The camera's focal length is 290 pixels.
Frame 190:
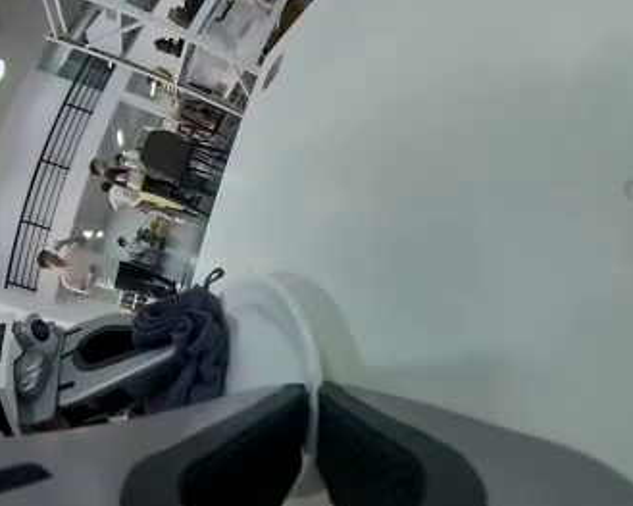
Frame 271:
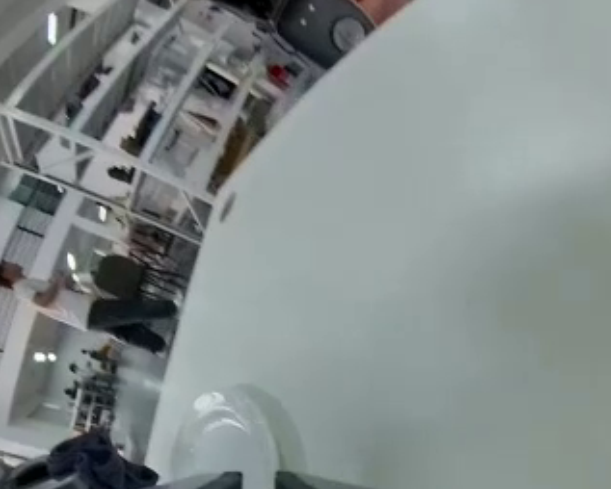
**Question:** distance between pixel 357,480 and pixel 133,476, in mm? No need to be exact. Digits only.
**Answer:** 236

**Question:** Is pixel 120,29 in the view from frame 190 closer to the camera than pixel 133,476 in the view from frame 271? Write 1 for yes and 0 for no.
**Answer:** 0

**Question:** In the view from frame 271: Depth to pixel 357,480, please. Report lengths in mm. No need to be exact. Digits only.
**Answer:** 116

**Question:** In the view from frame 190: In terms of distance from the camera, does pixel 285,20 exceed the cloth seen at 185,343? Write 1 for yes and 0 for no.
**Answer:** 1

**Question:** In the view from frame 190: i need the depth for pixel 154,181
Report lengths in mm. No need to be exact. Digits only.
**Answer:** 2562

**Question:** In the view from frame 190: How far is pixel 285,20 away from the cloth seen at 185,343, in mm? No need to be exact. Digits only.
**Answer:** 2262

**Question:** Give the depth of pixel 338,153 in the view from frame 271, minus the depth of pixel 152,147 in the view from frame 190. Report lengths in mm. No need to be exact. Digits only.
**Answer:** -2030

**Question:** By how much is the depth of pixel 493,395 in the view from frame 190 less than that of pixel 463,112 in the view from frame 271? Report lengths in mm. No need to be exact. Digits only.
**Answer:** 92

